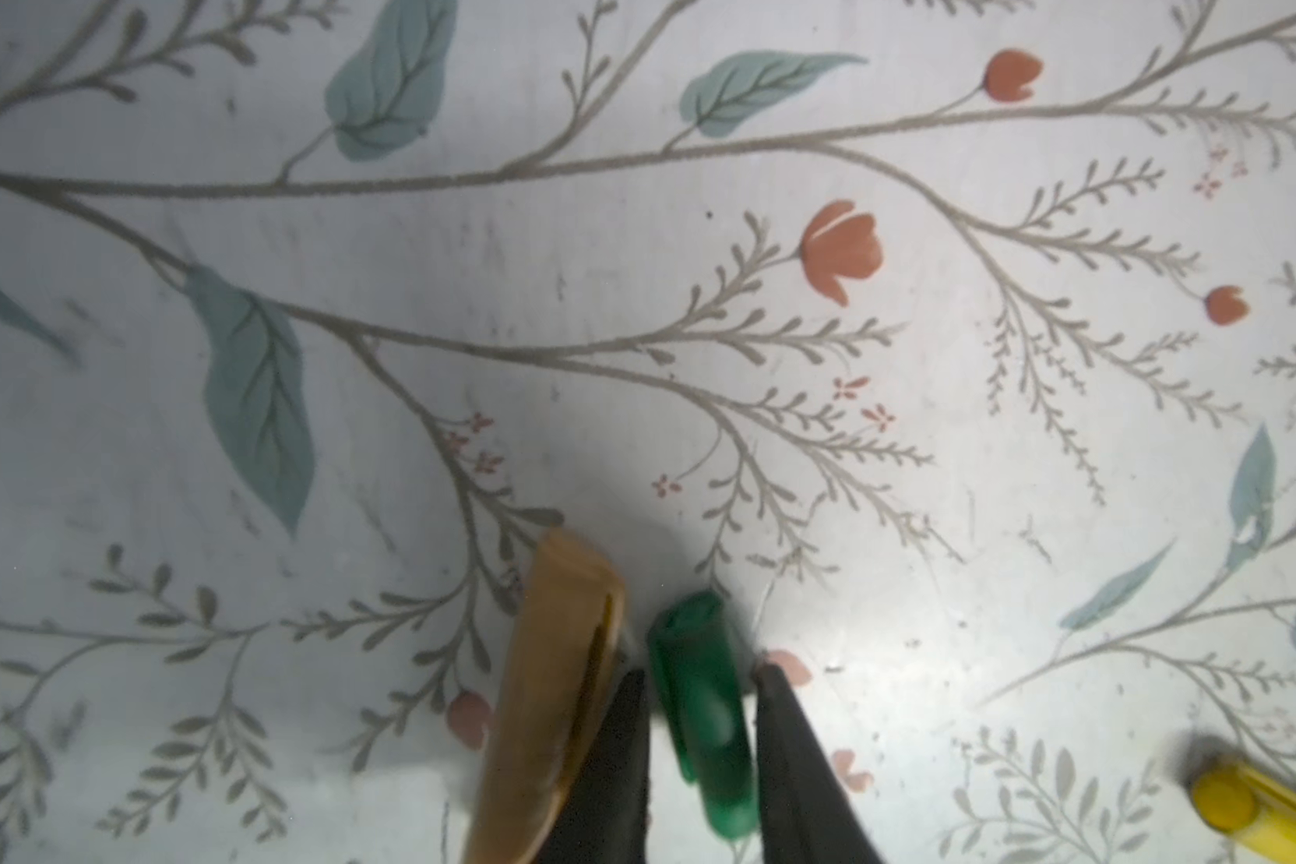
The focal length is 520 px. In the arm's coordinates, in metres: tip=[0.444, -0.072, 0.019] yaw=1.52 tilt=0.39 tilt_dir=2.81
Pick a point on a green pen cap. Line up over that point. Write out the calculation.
Green pen cap: pixel (701, 706)
Where the gripper would land: (695, 700)
Error right in the image ~ 0.000 m
Error up in the image ~ 0.003 m
Image right, in the arm's axes = (cos(yaw), sin(yaw)) = (cos(1.52), sin(1.52)) = (0.051, 0.999)
Image up, in the arm's axes = (-sin(yaw), cos(yaw)) = (-0.999, 0.051)
Move = error right * image right + error up * image up = 0.000 * (0.051, 0.999) + 0.003 * (-0.999, 0.051) = (-0.003, 0.000) m
Target = tip + move = (0.444, -0.072) + (-0.003, 0.000) = (0.441, -0.072) m
Length of the move = sqrt((-0.003)**2 + 0.000**2) = 0.003 m
Lined up already (within 0.02 m)? 0.003 < 0.02, so yes
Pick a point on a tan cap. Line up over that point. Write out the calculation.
Tan cap: pixel (553, 690)
Where the gripper would land: (695, 700)
Error right in the image ~ -0.024 m
Error up in the image ~ 0.008 m
Image right, in the arm's axes = (cos(yaw), sin(yaw)) = (cos(1.52), sin(1.52)) = (0.051, 0.999)
Image up, in the arm's axes = (-sin(yaw), cos(yaw)) = (-0.999, 0.051)
Move = error right * image right + error up * image up = -0.024 * (0.051, 0.999) + 0.008 * (-0.999, 0.051) = (-0.009, -0.024) m
Target = tip + move = (0.444, -0.072) + (-0.009, -0.024) = (0.435, -0.096) m
Length of the move = sqrt((-0.009)**2 + (-0.024)**2) = 0.026 m
Lined up already (within 0.02 m)? 0.026 >= 0.02, so no
